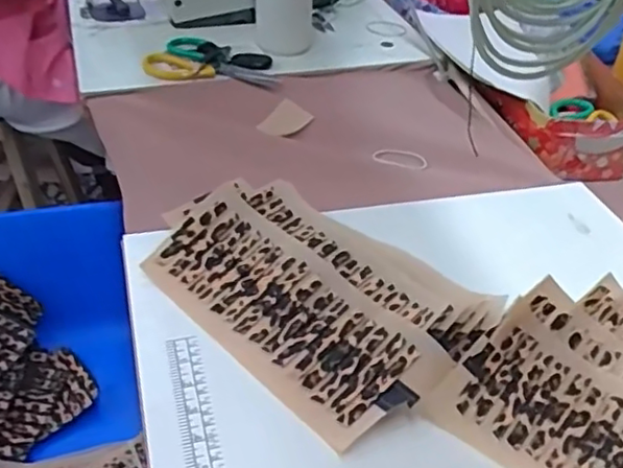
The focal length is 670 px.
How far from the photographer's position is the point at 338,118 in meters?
0.879

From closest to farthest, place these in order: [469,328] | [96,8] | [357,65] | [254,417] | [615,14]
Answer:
[615,14]
[254,417]
[469,328]
[357,65]
[96,8]

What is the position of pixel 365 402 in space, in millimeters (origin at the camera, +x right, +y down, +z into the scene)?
(41, 127, 505)

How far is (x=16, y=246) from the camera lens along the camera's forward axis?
884 millimetres

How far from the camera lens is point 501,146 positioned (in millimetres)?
873

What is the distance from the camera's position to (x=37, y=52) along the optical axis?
1.247 m

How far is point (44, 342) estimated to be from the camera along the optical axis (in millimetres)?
906

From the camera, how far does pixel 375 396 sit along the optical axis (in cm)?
50.7

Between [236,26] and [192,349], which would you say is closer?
[192,349]

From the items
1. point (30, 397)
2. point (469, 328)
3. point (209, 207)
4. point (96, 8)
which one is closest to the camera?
point (469, 328)

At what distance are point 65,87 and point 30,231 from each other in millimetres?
468

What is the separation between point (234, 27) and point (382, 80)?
26.8 cm

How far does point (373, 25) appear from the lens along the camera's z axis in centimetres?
110.6

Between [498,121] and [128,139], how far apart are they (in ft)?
1.659

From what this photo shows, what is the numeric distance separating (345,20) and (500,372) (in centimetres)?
76.7

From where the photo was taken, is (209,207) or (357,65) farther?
(357,65)

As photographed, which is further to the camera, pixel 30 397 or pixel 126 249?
pixel 30 397

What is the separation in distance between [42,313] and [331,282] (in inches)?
19.28

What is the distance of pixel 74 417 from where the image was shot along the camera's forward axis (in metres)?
0.831

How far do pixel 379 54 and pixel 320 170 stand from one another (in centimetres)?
28.3

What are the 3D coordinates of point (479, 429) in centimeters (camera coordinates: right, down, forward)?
(12.7, 14.8, 50.3)

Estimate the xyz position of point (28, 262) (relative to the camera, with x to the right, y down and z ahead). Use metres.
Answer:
(-0.364, 0.037, 0.886)

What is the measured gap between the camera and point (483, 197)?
753mm
